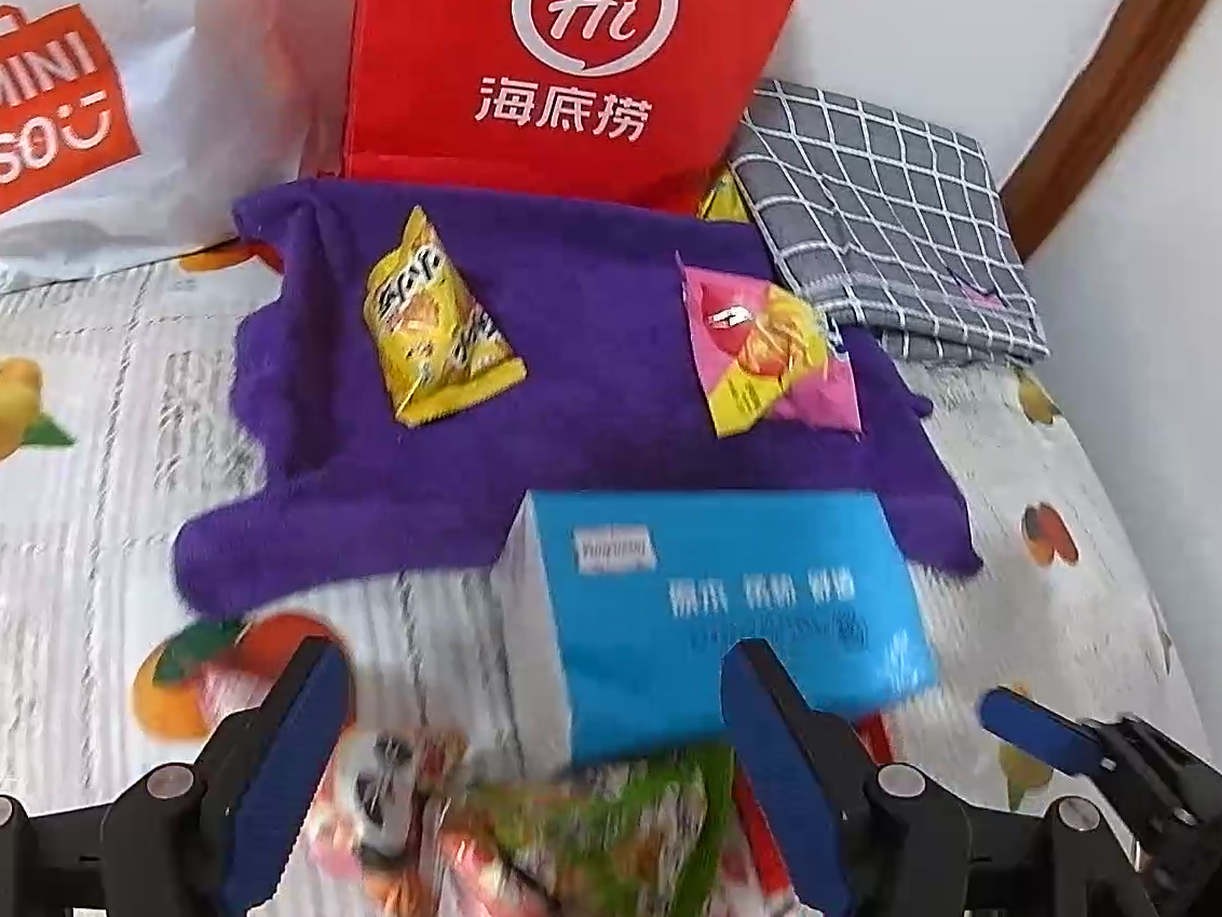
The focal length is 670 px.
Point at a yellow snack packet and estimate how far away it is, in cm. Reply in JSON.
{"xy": [437, 322], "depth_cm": 26.9}
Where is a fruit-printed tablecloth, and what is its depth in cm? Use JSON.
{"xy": [5, 591], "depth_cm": 19.5}
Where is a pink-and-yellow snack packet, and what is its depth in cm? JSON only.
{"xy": [768, 353], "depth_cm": 31.2}
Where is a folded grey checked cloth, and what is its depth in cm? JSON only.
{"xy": [882, 225], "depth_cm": 41.7}
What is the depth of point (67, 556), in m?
0.212
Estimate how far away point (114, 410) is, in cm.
25.2
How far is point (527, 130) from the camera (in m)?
0.324
